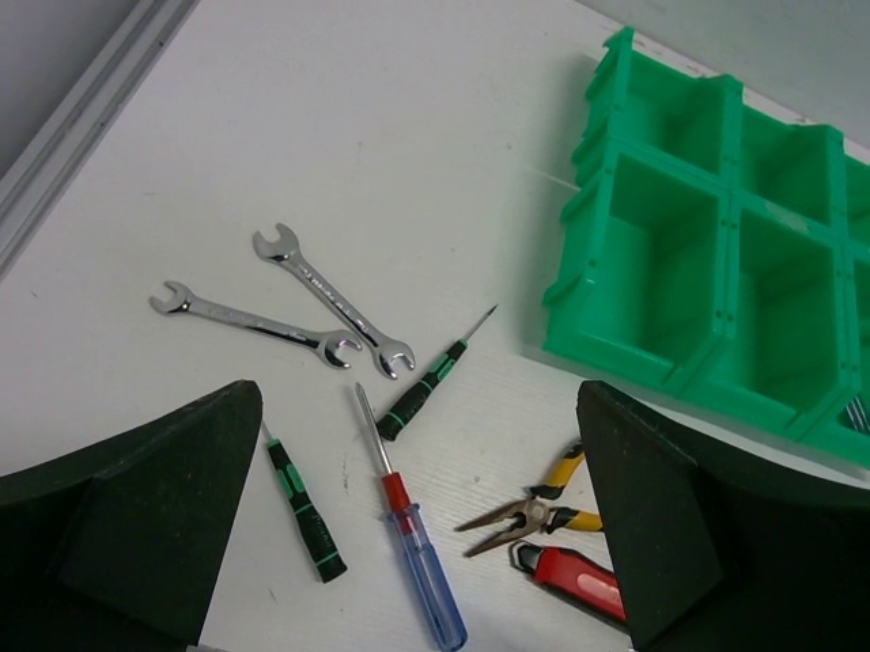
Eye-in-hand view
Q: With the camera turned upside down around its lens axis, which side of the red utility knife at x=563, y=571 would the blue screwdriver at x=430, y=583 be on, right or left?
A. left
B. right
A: B.
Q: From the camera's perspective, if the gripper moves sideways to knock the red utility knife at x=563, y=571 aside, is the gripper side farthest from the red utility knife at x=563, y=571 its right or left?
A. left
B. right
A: A.
